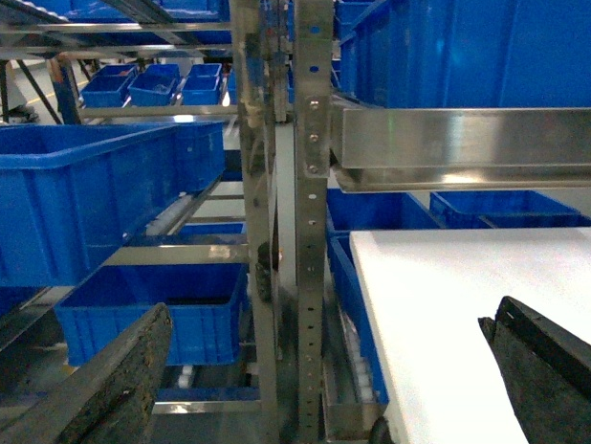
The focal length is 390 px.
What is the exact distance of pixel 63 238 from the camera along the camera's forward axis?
0.475 metres

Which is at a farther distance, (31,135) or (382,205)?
(382,205)

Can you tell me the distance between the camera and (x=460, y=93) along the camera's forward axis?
0.456 metres

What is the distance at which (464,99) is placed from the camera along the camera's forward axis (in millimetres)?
459

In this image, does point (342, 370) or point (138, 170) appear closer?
point (138, 170)

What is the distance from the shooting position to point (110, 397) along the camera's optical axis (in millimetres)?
72

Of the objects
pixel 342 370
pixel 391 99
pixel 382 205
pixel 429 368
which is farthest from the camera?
pixel 382 205

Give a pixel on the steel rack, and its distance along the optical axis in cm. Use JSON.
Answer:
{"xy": [311, 232], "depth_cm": 68.1}

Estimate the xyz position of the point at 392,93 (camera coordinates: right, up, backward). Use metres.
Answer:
(0.140, 0.186, -0.564)

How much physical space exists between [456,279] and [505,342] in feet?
1.338

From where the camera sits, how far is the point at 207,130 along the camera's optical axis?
3.330 feet

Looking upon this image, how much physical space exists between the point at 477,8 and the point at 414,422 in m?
0.422

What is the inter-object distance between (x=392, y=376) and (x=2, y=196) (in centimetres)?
47.1

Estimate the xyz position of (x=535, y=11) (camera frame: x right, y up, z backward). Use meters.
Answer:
(0.260, 0.229, -0.422)

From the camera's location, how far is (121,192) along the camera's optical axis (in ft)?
2.000

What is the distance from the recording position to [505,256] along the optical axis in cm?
51.6

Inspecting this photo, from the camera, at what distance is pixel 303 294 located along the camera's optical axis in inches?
29.17

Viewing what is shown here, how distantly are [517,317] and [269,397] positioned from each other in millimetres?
846
